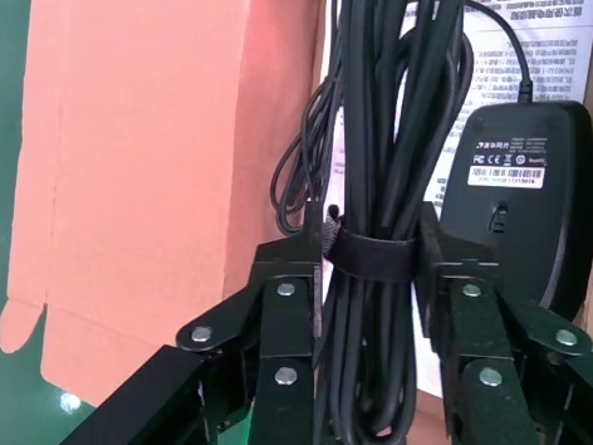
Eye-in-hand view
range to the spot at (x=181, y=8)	11in.
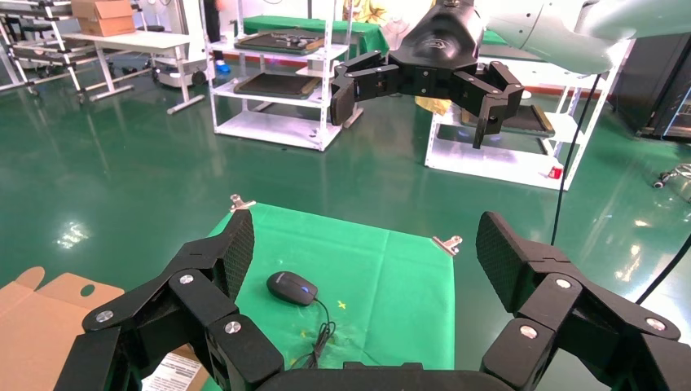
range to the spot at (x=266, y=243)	34in.
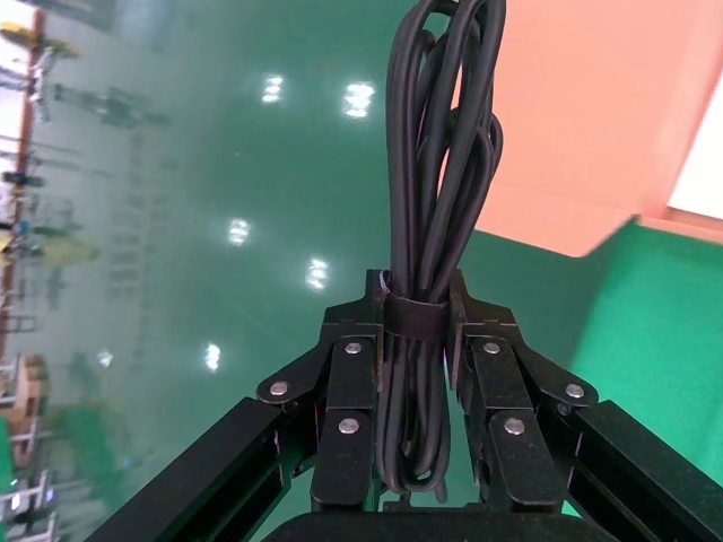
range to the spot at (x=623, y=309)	15in.
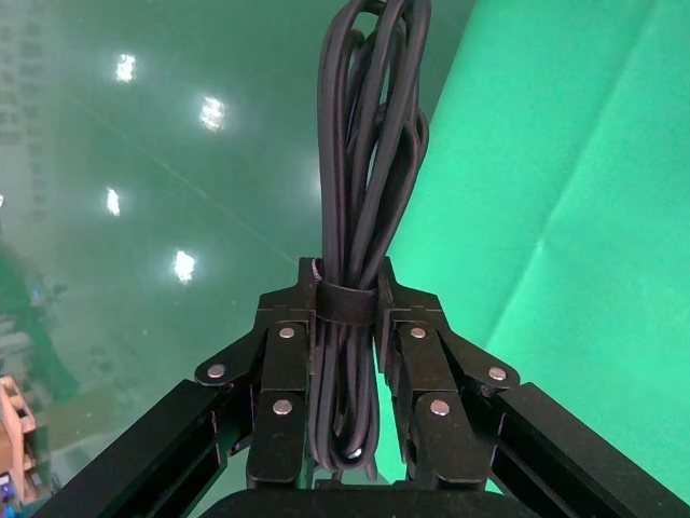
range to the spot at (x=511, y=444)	4in.
